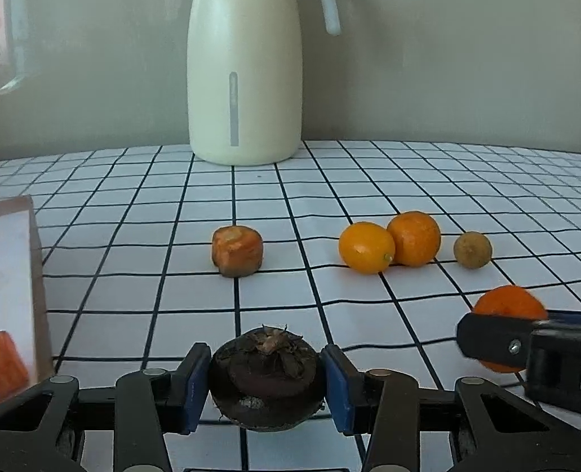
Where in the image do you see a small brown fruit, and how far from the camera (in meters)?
[471,250], 0.273 meters

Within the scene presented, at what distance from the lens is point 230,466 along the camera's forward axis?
0.483 ft

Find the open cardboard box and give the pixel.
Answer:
(34, 270)

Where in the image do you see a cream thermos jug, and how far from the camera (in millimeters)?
(245, 50), 407 millimeters

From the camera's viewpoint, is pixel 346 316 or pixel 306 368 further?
pixel 346 316

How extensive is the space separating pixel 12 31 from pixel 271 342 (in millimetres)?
618

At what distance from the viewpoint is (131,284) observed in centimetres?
25.7

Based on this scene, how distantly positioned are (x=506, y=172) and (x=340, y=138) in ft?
0.798

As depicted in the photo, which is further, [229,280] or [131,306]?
[229,280]

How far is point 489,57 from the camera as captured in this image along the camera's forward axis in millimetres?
572

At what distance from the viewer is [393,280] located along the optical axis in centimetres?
27.2

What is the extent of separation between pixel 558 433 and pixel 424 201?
1.139ft

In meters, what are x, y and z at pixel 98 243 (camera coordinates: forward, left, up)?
(0.303, 0.148, -0.005)

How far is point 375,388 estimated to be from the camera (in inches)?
3.93

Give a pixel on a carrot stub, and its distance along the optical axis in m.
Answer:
(238, 251), 0.262 m

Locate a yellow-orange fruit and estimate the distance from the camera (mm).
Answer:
[367, 247], 264 mm

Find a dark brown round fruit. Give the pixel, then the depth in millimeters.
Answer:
(265, 379), 122 millimeters

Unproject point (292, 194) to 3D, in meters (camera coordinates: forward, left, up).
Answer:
(0.396, -0.002, 0.039)

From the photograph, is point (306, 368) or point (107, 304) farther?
point (107, 304)

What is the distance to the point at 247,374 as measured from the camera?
12.4 cm

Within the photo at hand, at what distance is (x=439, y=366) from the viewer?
0.200 m

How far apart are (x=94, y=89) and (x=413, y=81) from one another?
0.463m

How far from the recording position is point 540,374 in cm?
9.7
